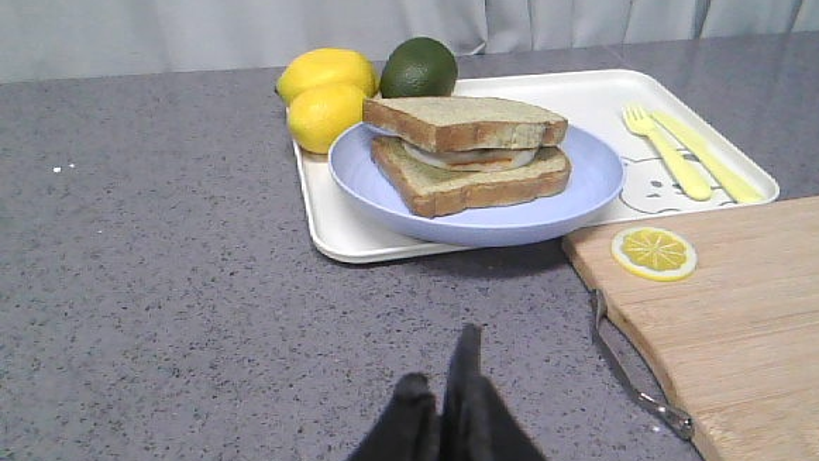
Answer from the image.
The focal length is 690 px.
Question: In the wrist camera image, does the whole lemon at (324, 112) need to be moved right or left to be at the sandwich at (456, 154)?
1. left
2. right
Answer: 2.

Question: Keeping the tray at (589, 97) where it is, which way must the sandwich be moved to reach it, right or left?
1. left
2. right
Answer: 2.

Question: What horizontal direction, left or right, takes the bare bread slice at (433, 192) to the tray at (589, 97) in this picture?
1. right
2. left
Answer: 1.

Question: camera-relative depth of the bare bread slice versus the tray at (589, 97): closer or farther?
1. farther
2. closer
Answer: 2.

Question: Relative to the bare bread slice, is the whole lemon up or down in the image?
1. up
2. down
Answer: 1.

Question: if the fingers only open to 60 millimetres, is the whole lemon narrow enough for them?
1. No
2. Yes
Answer: 2.

